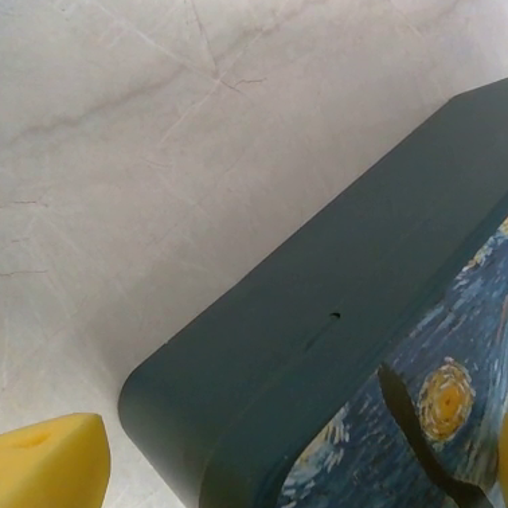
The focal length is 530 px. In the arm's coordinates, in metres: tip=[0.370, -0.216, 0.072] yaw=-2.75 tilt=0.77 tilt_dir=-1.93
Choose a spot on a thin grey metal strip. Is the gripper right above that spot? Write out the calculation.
Thin grey metal strip: at (432, 457)
Where the gripper would land: (300, 442)
Offset right in the image ≈ 0.015 m
Offset up in the image ≈ -0.001 m
Image right, in the arm's axes = (cos(yaw), sin(yaw)) = (cos(-2.75), sin(-2.75)) = (-0.924, -0.382)
Image up, in the arm's axes = (-sin(yaw), cos(yaw)) = (0.382, -0.924)
Move = offset right × image right + offset up × image up = 0.015 × (-0.924, -0.382) + (-0.001) × (0.382, -0.924) = (-0.014, -0.005) m
Goal = tip + move = (0.370, -0.216) + (-0.014, -0.005) = (0.356, -0.221) m
Distance to move = √((-0.014)² + (-0.005)²) = 0.015 m
Lined up (within 0.02 m)? 0.015 < 0.02, so yes
